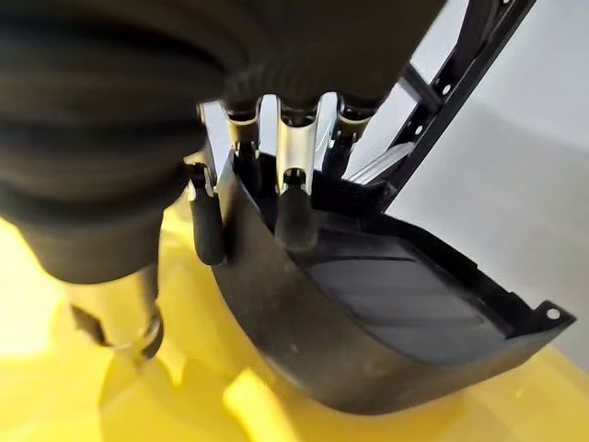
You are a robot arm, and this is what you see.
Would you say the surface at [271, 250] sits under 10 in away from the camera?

Yes.

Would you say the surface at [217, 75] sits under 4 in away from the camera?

Yes.

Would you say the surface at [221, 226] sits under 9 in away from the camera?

Yes.

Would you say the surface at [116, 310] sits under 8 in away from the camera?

Yes.

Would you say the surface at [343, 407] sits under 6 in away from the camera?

Yes.

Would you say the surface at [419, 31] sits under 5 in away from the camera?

Yes.

